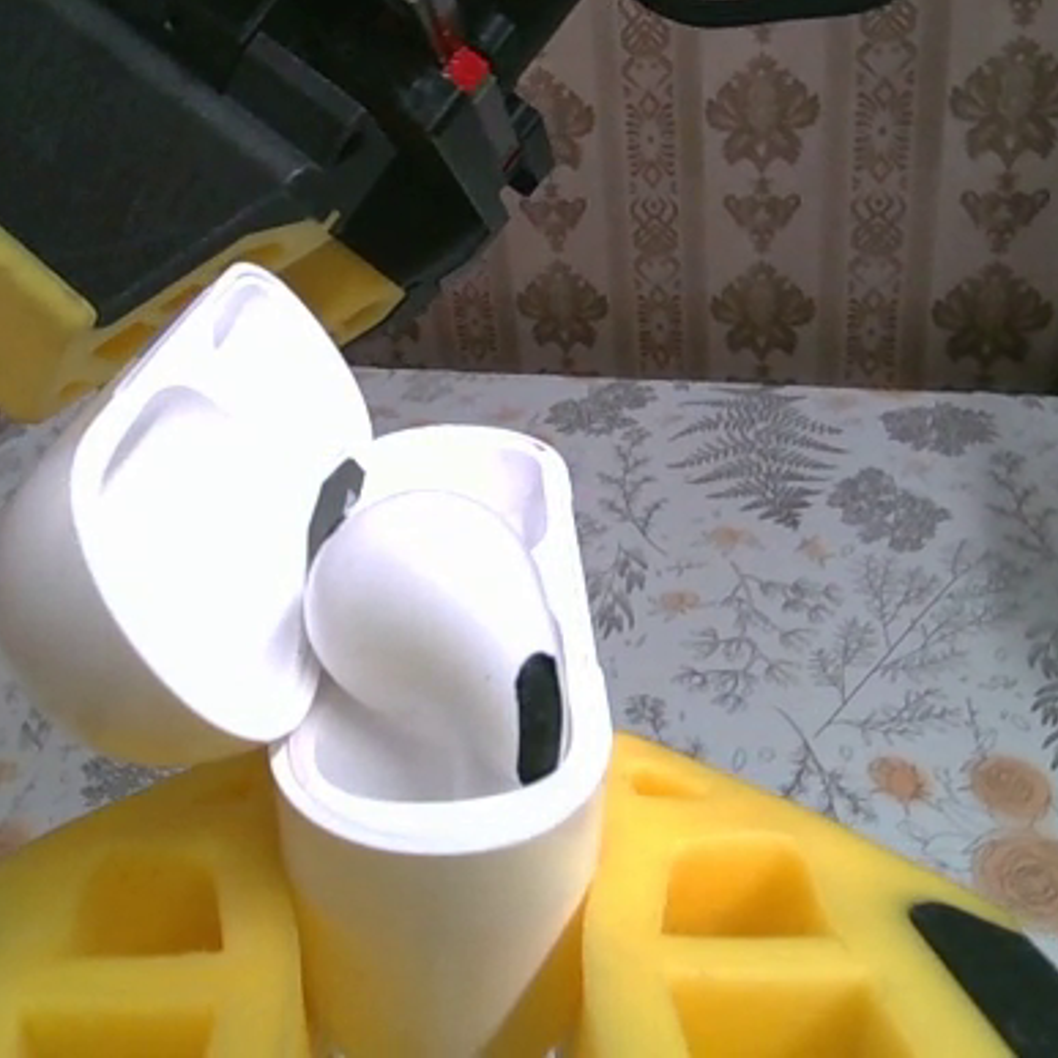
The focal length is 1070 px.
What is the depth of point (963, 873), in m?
0.367
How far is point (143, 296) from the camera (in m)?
0.147
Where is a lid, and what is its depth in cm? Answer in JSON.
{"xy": [151, 545], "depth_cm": 6.2}
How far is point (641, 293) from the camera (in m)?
0.752
